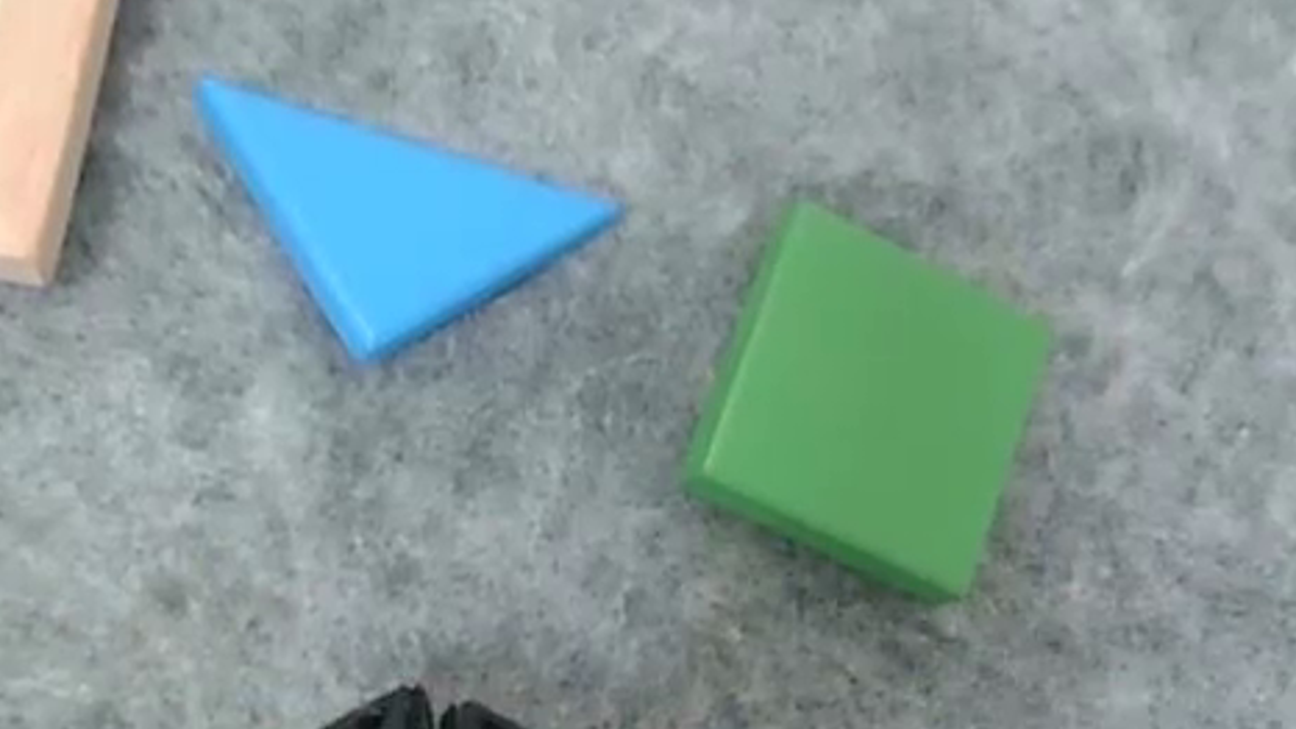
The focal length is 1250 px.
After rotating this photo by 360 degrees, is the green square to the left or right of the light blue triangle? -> right
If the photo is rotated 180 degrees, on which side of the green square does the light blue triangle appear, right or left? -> right
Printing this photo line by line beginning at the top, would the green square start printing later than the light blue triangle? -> yes
